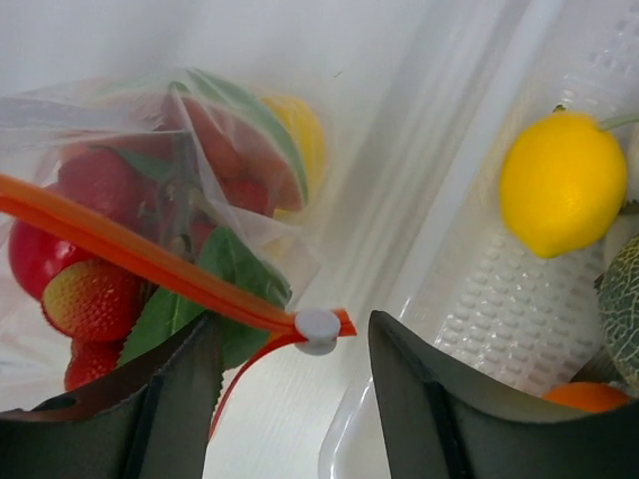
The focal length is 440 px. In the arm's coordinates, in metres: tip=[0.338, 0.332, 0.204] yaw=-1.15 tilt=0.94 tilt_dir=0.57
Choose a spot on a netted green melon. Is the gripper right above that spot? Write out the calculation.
Netted green melon: at (626, 289)
Spot straight below the gripper: (293, 320)
Gap right in the picture ≈ 0.148 m
Gap up in the picture ≈ 0.009 m
Picture right, in the arm's axes = (cos(yaw), sin(yaw)) = (cos(-1.15), sin(-1.15)) = (0.408, -0.913)
Picture up, in the arm's axes = (-sin(yaw), cos(yaw)) = (0.913, 0.408)
Move = gap right × picture right + gap up × picture up = 0.148 × (0.408, -0.913) + 0.009 × (0.913, 0.408) = (0.069, -0.131) m
Goal = tip + move = (0.338, 0.332) + (0.069, -0.131) = (0.407, 0.201) m
Length of the move = √(0.069² + (-0.131)²) = 0.148 m
Lined up (within 0.02 m)? 0.148 ≥ 0.02, so no
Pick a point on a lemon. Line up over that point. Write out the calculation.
Lemon: at (562, 178)
Spot straight below the gripper: (293, 320)
Gap right in the picture ≈ 0.130 m
Gap up in the picture ≈ 0.072 m
Picture right, in the arm's axes = (cos(yaw), sin(yaw)) = (cos(-1.15), sin(-1.15)) = (0.408, -0.913)
Picture up, in the arm's axes = (-sin(yaw), cos(yaw)) = (0.913, 0.408)
Move = gap right × picture right + gap up × picture up = 0.130 × (0.408, -0.913) + 0.072 × (0.913, 0.408) = (0.119, -0.089) m
Goal = tip + move = (0.338, 0.332) + (0.119, -0.089) = (0.457, 0.243) m
Length of the move = √(0.119² + (-0.089)²) = 0.149 m
Already lined up (within 0.02 m)? 0.149 ≥ 0.02, so no
